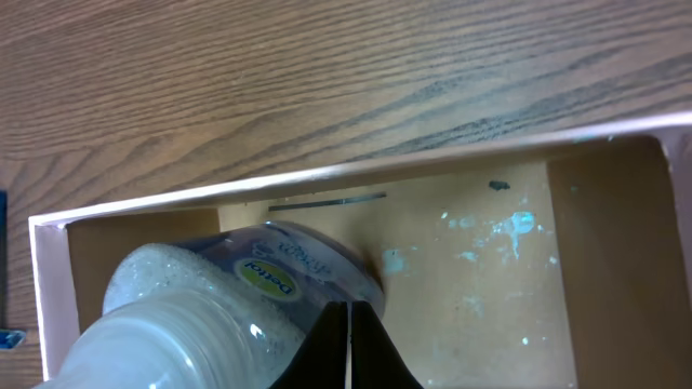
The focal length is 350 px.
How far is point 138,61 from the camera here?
0.23 meters

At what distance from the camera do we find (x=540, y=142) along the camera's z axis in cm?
8.3

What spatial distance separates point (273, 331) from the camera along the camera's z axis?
0.302 feet

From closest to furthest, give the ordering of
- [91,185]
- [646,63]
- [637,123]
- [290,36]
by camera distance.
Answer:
[637,123] < [646,63] < [290,36] < [91,185]

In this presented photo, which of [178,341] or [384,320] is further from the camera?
[384,320]

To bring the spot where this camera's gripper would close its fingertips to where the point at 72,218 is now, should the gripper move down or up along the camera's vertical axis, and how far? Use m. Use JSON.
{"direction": "up", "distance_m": 0.026}

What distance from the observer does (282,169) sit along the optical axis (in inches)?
8.03

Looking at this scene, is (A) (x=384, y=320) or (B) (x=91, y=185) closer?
(A) (x=384, y=320)

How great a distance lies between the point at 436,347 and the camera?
0.18 metres

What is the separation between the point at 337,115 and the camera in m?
0.20

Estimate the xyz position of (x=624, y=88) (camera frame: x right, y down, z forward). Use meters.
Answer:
(0.131, -0.049, 0.161)

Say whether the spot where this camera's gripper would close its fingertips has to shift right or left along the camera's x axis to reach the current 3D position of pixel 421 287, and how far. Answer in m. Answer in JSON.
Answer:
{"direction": "right", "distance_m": 0.041}

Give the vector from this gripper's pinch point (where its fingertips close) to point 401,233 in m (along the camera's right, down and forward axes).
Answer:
(0.031, -0.013, 0.092)

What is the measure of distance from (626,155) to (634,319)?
52mm

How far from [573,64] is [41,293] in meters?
0.23

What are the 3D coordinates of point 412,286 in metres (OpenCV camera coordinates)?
(0.037, 0.050, 0.185)

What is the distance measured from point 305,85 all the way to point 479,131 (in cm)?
9.8

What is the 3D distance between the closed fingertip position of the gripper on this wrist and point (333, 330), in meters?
0.02

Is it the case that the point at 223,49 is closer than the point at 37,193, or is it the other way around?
the point at 223,49

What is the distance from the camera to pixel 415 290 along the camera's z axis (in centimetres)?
18.5

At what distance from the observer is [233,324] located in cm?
8.8

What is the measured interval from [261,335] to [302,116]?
0.451ft

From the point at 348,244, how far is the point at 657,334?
128 mm

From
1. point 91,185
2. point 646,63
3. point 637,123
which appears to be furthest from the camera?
point 91,185

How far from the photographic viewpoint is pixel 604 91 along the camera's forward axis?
6.41 inches

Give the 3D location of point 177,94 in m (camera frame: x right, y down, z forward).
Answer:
(-0.105, -0.063, 0.223)

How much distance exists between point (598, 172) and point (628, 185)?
0.067 feet
